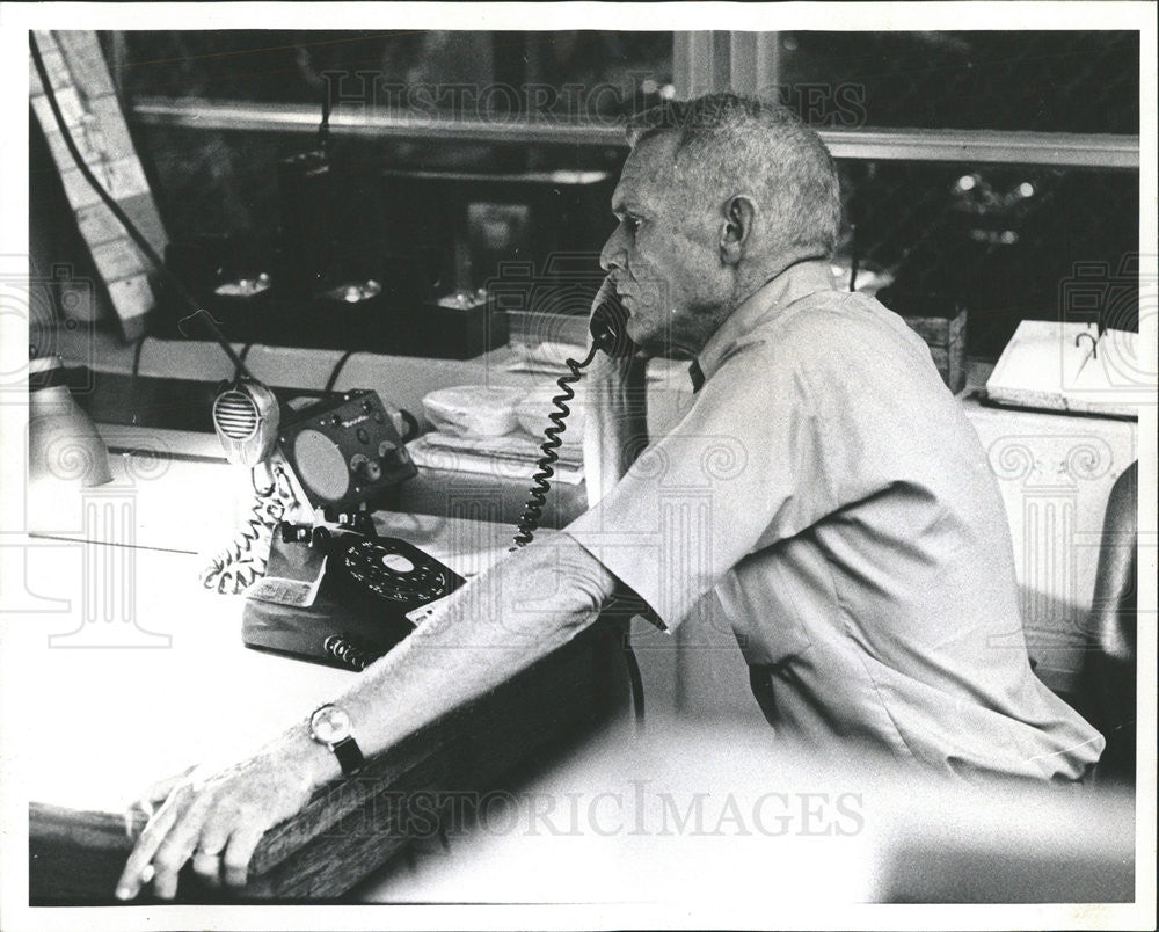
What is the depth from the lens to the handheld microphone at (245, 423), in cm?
187.3
